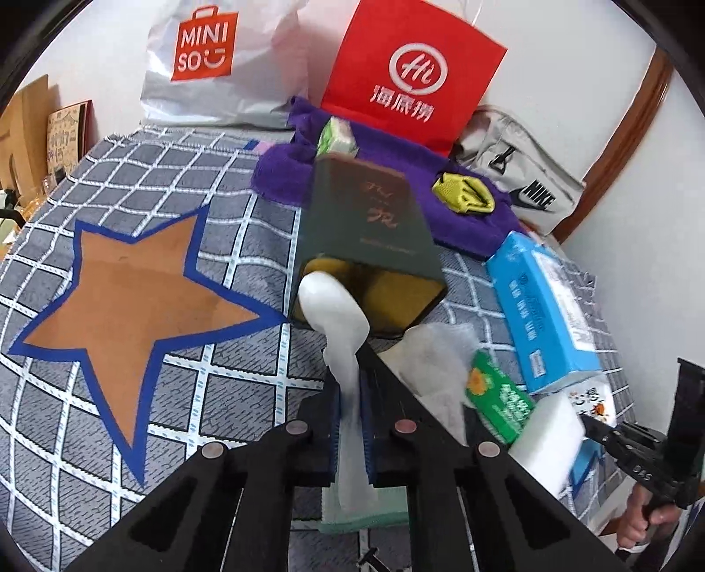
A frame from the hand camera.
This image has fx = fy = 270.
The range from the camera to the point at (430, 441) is 67 mm.
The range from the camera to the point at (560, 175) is 384 mm.
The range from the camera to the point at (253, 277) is 170 mm.
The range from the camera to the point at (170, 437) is 100 mm.
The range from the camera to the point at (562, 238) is 617 mm.
